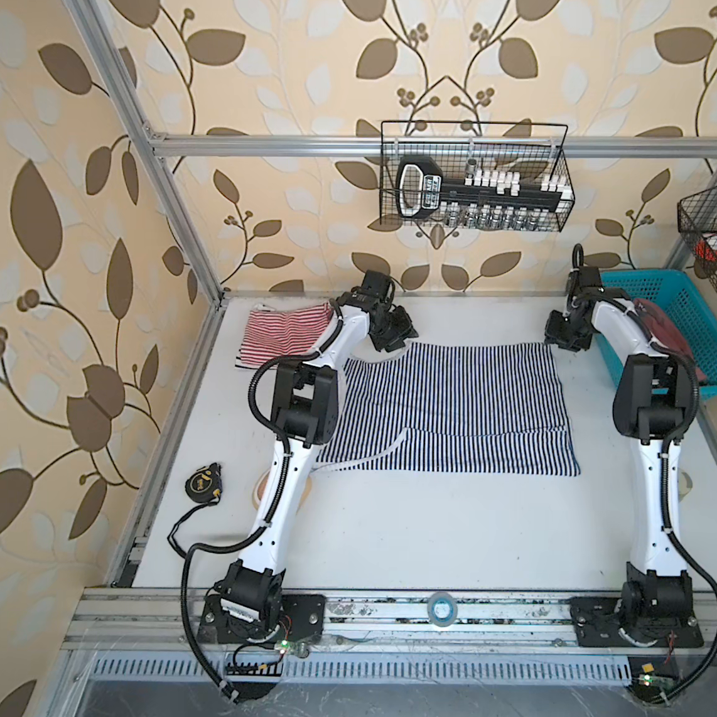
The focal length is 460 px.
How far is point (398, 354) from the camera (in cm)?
110.5
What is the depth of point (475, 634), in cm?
74.7
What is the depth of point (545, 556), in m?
0.831
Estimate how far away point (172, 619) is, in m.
0.768
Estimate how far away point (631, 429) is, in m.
0.688
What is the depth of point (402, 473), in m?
0.921
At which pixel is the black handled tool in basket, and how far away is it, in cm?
(422, 191), 85.7 cm
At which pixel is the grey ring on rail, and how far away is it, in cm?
(442, 607), 76.7 cm
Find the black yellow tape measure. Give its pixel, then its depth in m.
(204, 486), 0.873 m
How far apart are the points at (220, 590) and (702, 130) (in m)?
1.196
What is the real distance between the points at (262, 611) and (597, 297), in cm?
74.6
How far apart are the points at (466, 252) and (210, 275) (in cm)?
66.8
